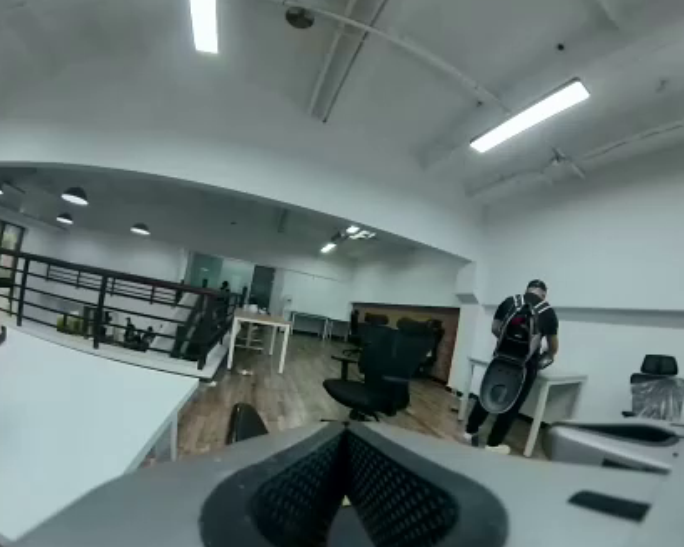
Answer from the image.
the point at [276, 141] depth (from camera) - 303.8 centimetres.
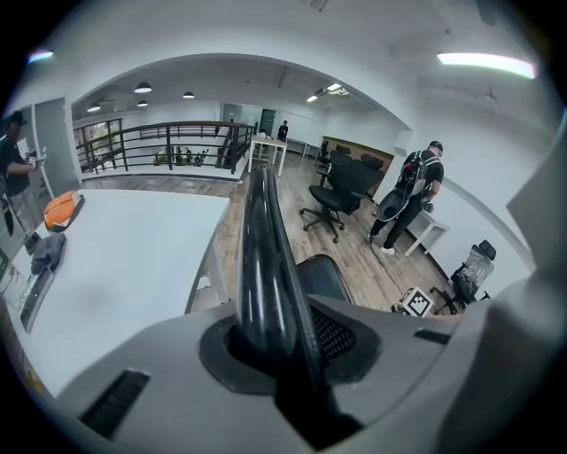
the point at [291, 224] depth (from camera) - 169.5 centimetres.
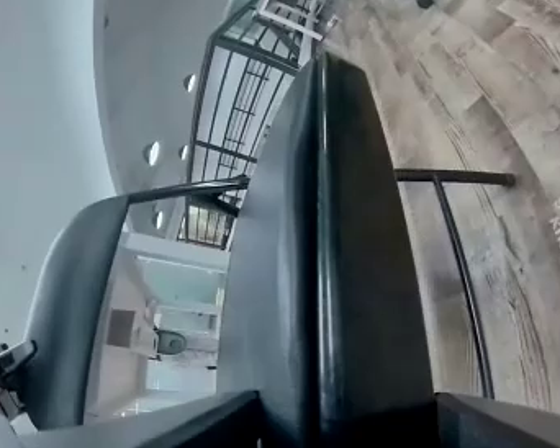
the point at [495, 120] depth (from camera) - 38.9 centimetres.
